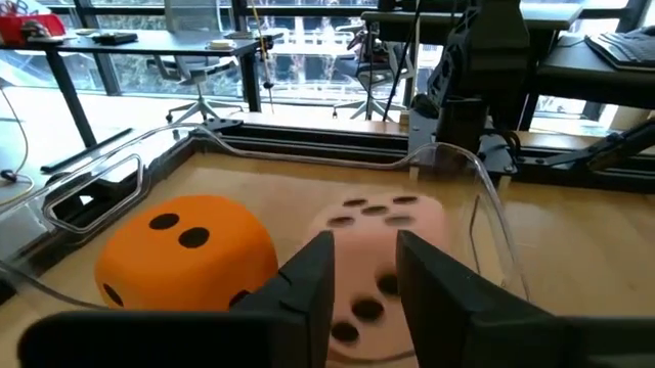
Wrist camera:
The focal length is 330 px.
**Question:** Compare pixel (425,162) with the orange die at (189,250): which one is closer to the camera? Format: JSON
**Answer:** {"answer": "orange die at (189,250)"}

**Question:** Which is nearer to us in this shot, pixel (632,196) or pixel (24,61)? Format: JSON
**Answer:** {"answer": "pixel (632,196)"}

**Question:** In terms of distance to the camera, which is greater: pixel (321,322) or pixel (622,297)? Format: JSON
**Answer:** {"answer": "pixel (622,297)"}

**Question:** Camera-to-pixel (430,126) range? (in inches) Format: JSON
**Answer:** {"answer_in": 20.0}

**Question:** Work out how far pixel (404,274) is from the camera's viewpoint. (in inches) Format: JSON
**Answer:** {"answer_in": 3.7}

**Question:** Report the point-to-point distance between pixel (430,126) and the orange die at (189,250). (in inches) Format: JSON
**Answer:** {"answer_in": 16.6}

